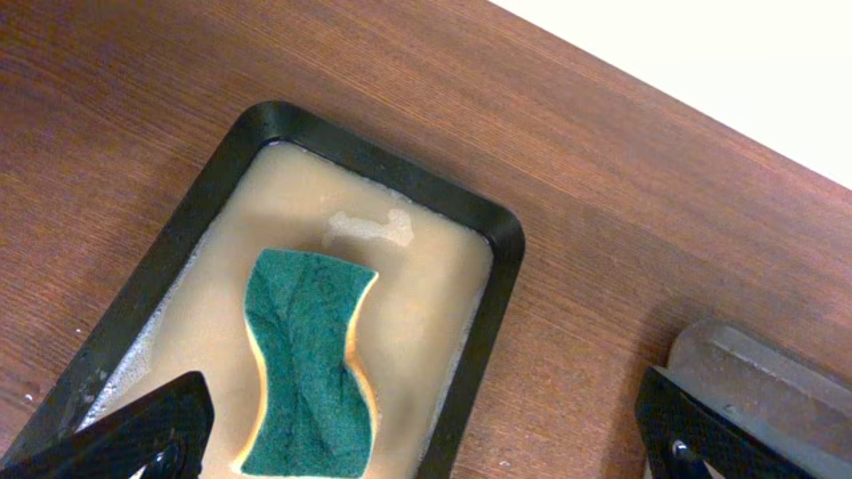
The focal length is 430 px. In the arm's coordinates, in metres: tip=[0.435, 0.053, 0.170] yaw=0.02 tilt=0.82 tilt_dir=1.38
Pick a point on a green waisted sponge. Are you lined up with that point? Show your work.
Green waisted sponge: at (317, 414)
Spot straight below the gripper: (362, 392)
Error right in the image ≈ -0.022 m
Error up in the image ≈ -0.012 m
Image right, in the arm's axes = (cos(yaw), sin(yaw)) = (cos(0.02), sin(0.02)) = (1.000, 0.020)
Image up, in the arm's axes = (-sin(yaw), cos(yaw)) = (-0.020, 1.000)
Move = error right × image right + error up × image up = -0.022 × (1.000, 0.020) + (-0.012) × (-0.020, 1.000) = (-0.022, -0.012) m
Target = tip + move = (0.435, 0.053) + (-0.022, -0.012) = (0.413, 0.041) m
Length of the move = √((-0.022)² + (-0.012)²) = 0.025 m
Lined up (within 0.02 m)? 0.025 ≥ 0.02, so no
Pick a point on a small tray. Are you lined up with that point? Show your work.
Small tray: at (273, 121)
Spot straight below the gripper: (362, 392)
Error right in the image ≈ -0.066 m
Error up in the image ≈ 0.162 m
Image right, in the arm's axes = (cos(yaw), sin(yaw)) = (cos(0.02), sin(0.02)) = (1.000, 0.020)
Image up, in the arm's axes = (-sin(yaw), cos(yaw)) = (-0.020, 1.000)
Move = error right × image right + error up × image up = -0.066 × (1.000, 0.020) + 0.162 × (-0.020, 1.000) = (-0.069, 0.161) m
Target = tip + move = (0.435, 0.053) + (-0.069, 0.161) = (0.366, 0.214) m
Length of the move = √((-0.069)² + 0.161²) = 0.175 m
Lined up (within 0.02 m)? 0.175 ≥ 0.02, so no
